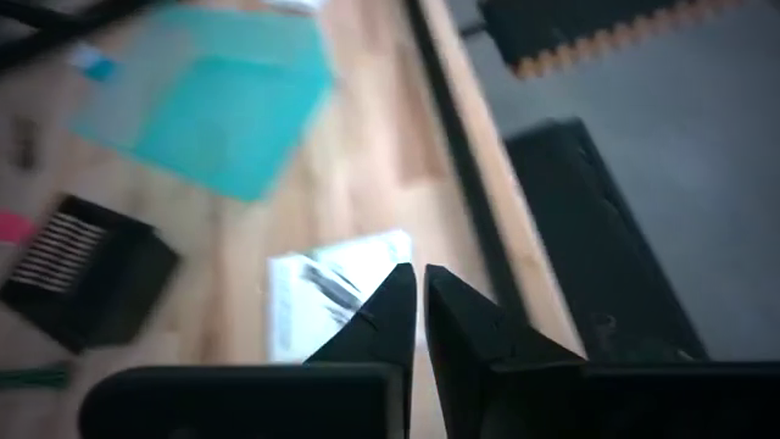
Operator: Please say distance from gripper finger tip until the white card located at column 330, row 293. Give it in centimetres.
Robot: It's 20.5 cm.
